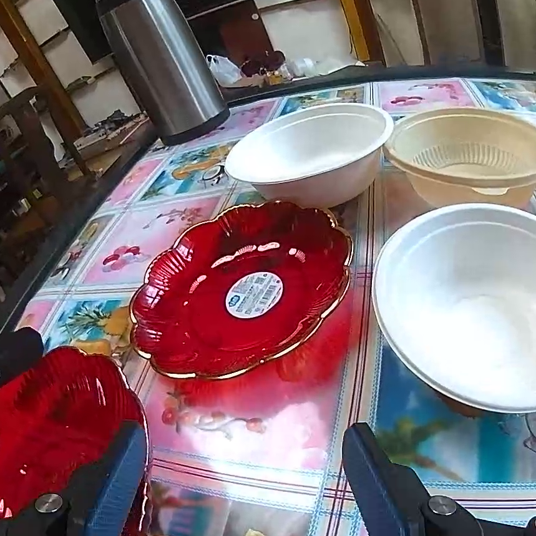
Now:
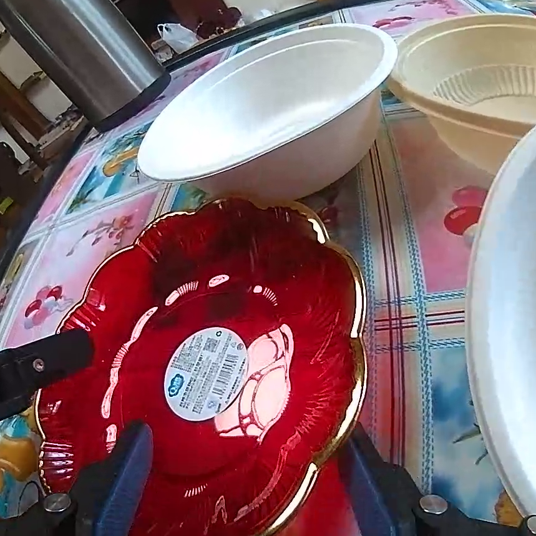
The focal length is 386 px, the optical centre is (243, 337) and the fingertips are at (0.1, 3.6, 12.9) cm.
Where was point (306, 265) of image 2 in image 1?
[324, 241]
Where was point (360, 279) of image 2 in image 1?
[351, 253]
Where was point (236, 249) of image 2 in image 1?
[282, 229]
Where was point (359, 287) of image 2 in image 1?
[351, 257]
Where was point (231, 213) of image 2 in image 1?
[283, 208]
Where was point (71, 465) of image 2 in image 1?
[159, 339]
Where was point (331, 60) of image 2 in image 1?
[353, 127]
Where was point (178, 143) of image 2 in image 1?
[252, 162]
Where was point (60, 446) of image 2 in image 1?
[152, 328]
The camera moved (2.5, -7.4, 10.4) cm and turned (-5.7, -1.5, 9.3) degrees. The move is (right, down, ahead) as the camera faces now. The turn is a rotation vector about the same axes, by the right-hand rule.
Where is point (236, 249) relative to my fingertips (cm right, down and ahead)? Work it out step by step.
Same point in image 1: (282, 229)
Lens distortion: small
Corrected for the turn = (282, 229) rotated by (5.7, 1.5, -9.3) degrees = (272, 180)
Disparity in y = 180 - 249 = -69 px
Pixels from centre = 180 - 337 = -157 px
Depth = (focal length * move down - pixels from centre * move ahead) / disparity = (386 * (-7.4) - (-157) * 10.4) / (-69) = (-2856.4 - (-1632.8)) / (-69) = -1223.6 / (-69) = 17.7 cm
Right of the camera = (x - centre x) * depth / focal length = (236 - 243) * 17.7 / 386 = -0.3 cm
Down from the camera = (y - centre y) * depth / focal length = (249 - 337) * 17.7 / 386 = -4.0 cm
From the fingertips = (right, down, depth) - fingertips = (-0.3, -4.0, 17.7) - (0.1, 3.6, 12.9) = (-0.4, -7.6, 4.8) cm
Would the fingertips close on that exact spot? no
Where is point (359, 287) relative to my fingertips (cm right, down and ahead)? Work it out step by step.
Same point in image 1: (351, 257)
Lens distortion: too large to triangulate
Depth by eye ~ 11.7 cm
Right of the camera ~ 3.7 cm
Down from the camera ~ -1.5 cm
From the fingertips = (right, down, depth) - fingertips = (3.7, -1.5, 11.7) - (0.1, 3.6, 12.9) = (3.6, -5.1, -1.2) cm
Would the fingertips close on that exact spot? no
